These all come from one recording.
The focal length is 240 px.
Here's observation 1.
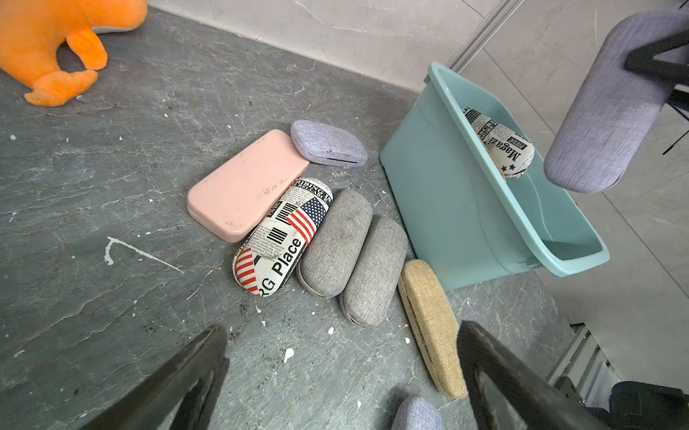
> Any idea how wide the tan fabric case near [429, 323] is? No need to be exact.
0.06 metres
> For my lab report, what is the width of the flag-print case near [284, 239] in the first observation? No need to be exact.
0.06 metres
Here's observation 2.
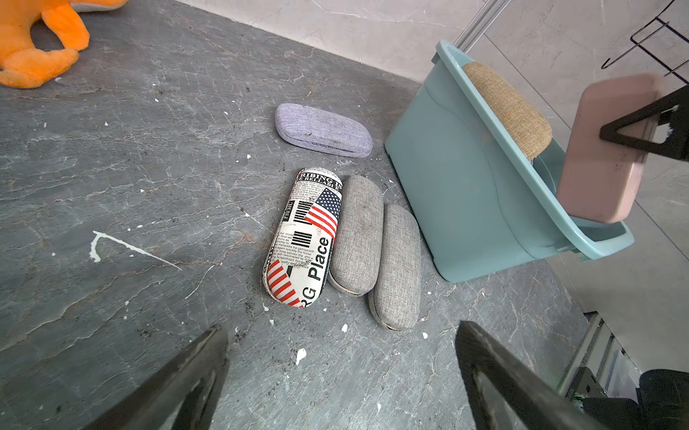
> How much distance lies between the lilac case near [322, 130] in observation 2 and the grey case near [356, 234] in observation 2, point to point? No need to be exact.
0.15 metres
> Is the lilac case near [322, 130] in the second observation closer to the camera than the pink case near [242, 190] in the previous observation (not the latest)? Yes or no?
No
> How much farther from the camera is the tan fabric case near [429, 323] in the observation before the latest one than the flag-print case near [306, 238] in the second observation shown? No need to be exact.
0.06 metres
